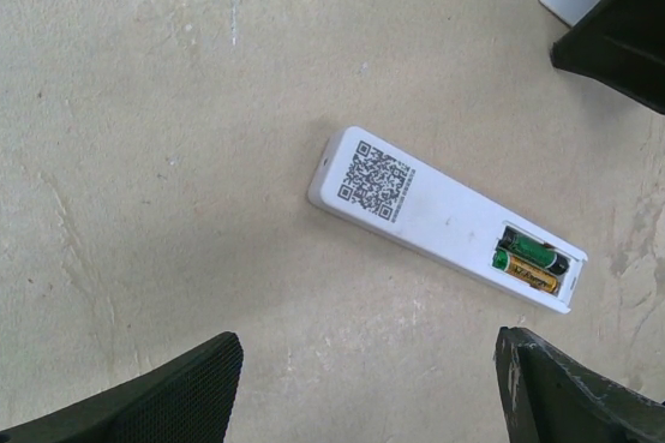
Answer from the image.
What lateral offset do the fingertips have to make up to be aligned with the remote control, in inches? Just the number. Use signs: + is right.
0.7

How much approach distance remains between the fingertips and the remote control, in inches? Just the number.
3.3

